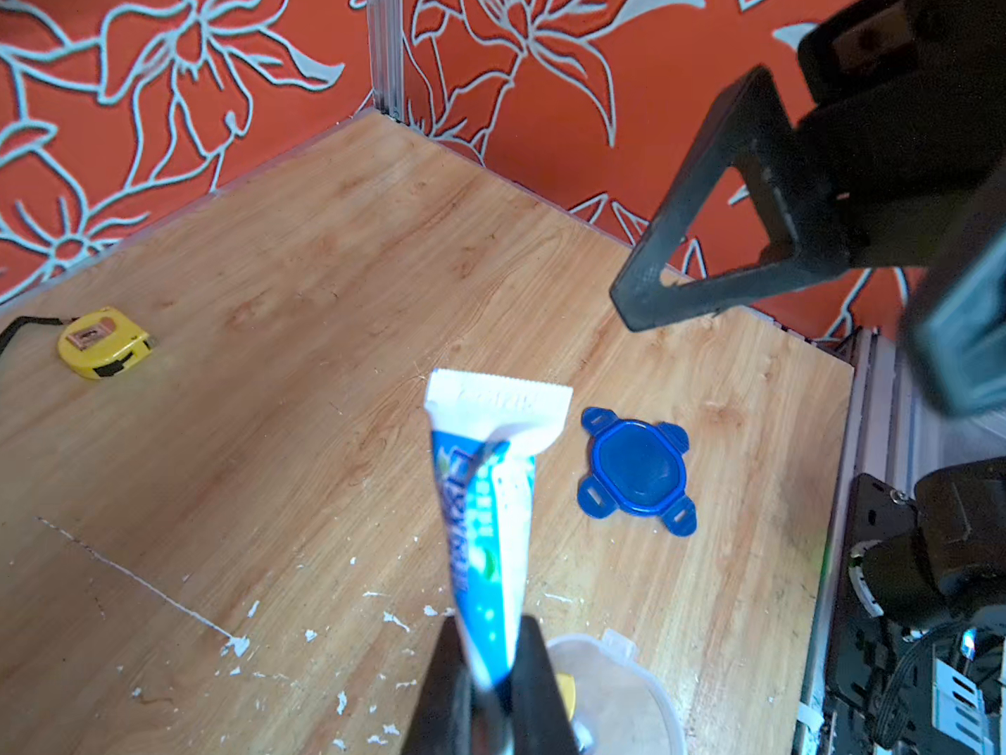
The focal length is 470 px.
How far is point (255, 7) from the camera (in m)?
0.524
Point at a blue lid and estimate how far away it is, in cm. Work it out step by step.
Pixel: (637, 479)
Edge pixels: (630, 512), (649, 424)
Size in the image = √((649 − 630)² + (512 − 424)²) = 90 px
True size ≈ 8.4 cm
Distance = focal length × true size ÷ size in the image = 470 × 8.4 ÷ 90 = 43.9 cm
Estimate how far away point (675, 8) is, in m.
0.497
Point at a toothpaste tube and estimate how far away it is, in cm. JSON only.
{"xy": [472, 432], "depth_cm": 7.7}
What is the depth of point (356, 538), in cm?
35.8
